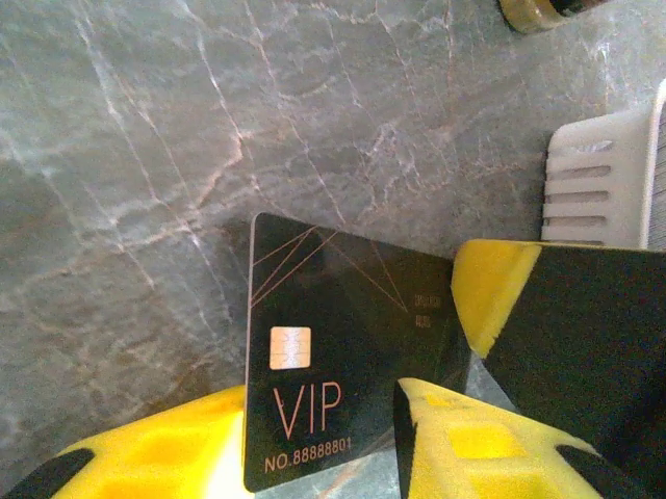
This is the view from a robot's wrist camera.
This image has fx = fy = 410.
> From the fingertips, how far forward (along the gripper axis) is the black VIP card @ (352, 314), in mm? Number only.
17
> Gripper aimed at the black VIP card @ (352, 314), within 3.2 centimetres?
Yes.
